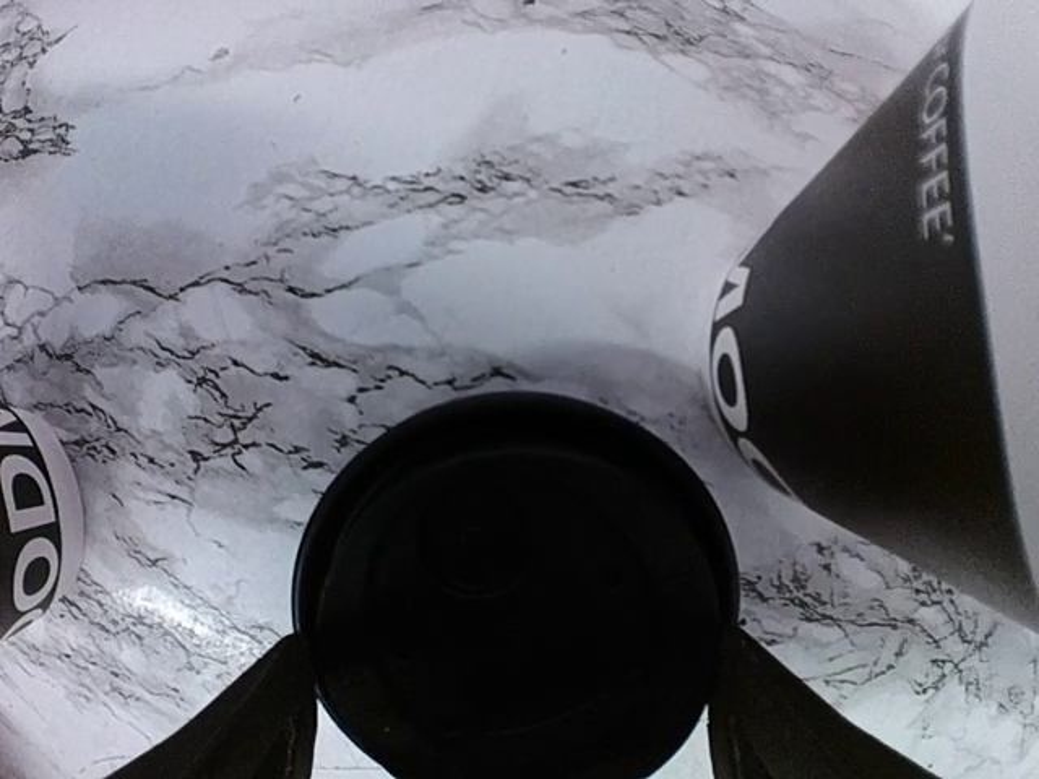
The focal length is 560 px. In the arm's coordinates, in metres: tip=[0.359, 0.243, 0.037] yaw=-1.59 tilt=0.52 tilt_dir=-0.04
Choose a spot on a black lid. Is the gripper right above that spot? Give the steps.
Black lid: pixel (513, 599)
Going straight down, the gripper lands at: (512, 668)
Offset right in the image ≈ 0.000 m
Offset up in the image ≈ 0.016 m
Image right, in the arm's axes = (cos(yaw), sin(yaw)) = (cos(-1.59), sin(-1.59)) = (-0.019, -1.000)
Image up, in the arm's axes = (-sin(yaw), cos(yaw)) = (1.000, -0.019)
Move = offset right × image right + offset up × image up = 0.000 × (-0.019, -1.000) + 0.016 × (1.000, -0.019) = (0.016, 0.000) m
Goal = tip + move = (0.359, 0.243) + (0.016, 0.000) = (0.375, 0.243) m
Length of the move = √(0.016² + 0.000²) = 0.016 m
Lined up (within 0.02 m)? 0.016 < 0.02, so yes
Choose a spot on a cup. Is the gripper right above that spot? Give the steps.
Cup: pixel (41, 523)
Going straight down, the gripper lands at: (512, 668)
Offset right in the image ≈ -0.113 m
Offset up in the image ≈ 0.020 m
Image right, in the arm's axes = (cos(yaw), sin(yaw)) = (cos(-1.59), sin(-1.59)) = (-0.019, -1.000)
Image up, in the arm's axes = (-sin(yaw), cos(yaw)) = (1.000, -0.019)
Move = offset right × image right + offset up × image up = -0.113 × (-0.019, -1.000) + 0.020 × (1.000, -0.019) = (0.022, 0.113) m
Goal = tip + move = (0.359, 0.243) + (0.022, 0.113) = (0.381, 0.356) m
Length of the move = √(0.022² + 0.113²) = 0.115 m
Lined up (within 0.02 m)? 0.115 ≥ 0.02, so no
